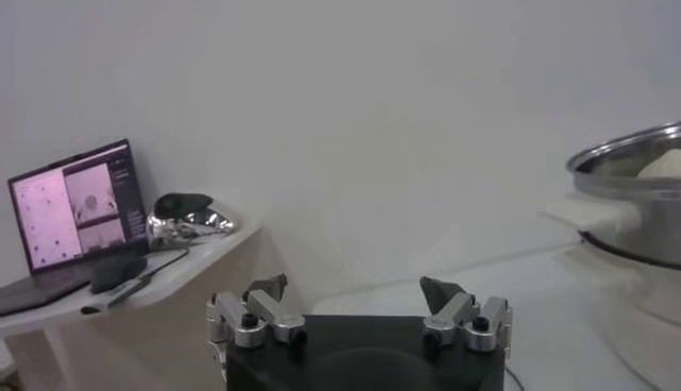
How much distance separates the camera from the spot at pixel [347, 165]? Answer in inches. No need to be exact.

29 in

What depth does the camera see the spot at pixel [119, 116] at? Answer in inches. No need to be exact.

31 in

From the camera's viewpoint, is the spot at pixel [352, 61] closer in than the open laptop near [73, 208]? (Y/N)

Y

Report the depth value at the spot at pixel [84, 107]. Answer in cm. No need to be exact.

81 cm

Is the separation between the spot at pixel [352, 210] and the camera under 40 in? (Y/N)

Y

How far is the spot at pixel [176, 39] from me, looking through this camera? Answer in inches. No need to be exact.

29 in

